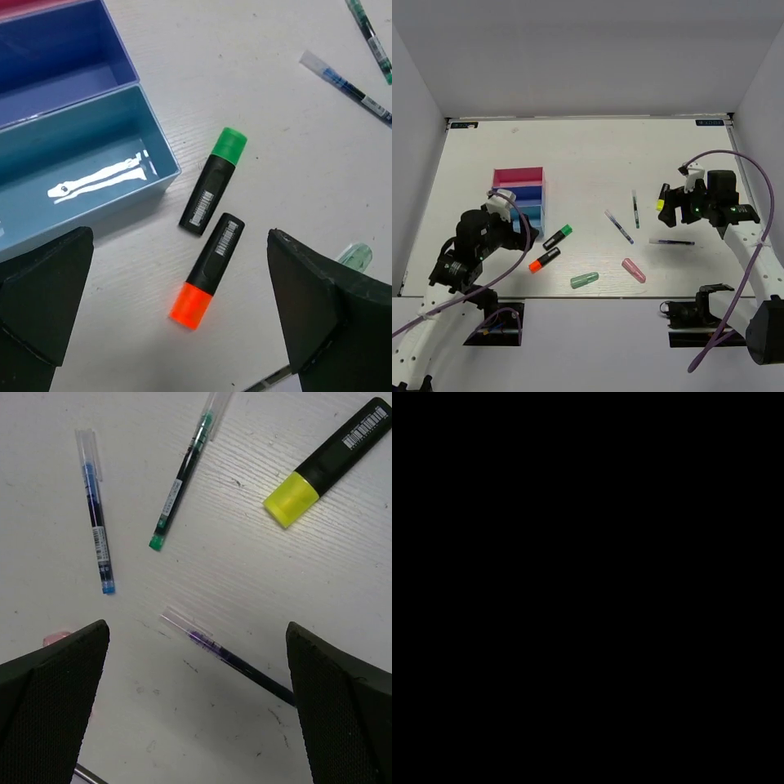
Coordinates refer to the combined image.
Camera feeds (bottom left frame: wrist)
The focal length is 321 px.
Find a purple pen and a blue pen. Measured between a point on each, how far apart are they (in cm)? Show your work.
Purple pen: pixel (230, 657), depth ≈ 25.9 cm
Blue pen: pixel (95, 515), depth ≈ 27.1 cm
Offset across the image ≈ 16.5 cm
Depth offset = 27.1 - 25.9 = 1.2 cm
Total distance = √(offset across the image² + depth offset²) = √(16.5² + 1.2²) = 16.5 cm
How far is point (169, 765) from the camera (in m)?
0.28
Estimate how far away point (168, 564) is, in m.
0.27
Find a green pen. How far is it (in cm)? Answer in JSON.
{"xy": [181, 477], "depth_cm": 25.2}
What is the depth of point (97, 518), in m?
0.27
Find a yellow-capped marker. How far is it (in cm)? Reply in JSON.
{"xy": [331, 461], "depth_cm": 22.2}
